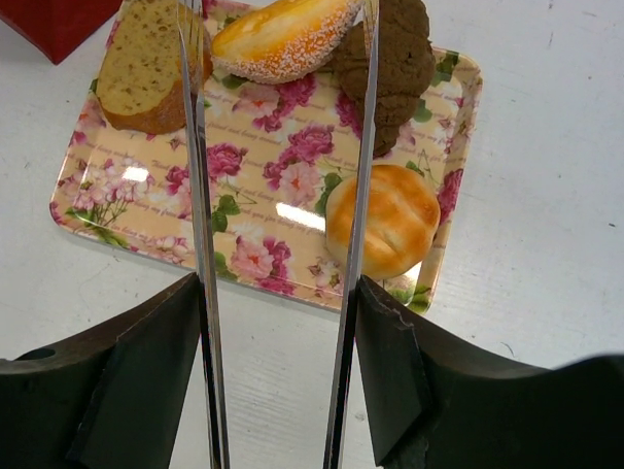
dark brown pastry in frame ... yes
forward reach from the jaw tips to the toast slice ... 21.0 cm
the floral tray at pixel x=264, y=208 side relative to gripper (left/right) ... left
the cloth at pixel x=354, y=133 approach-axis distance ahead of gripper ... not visible
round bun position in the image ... x=382, y=222
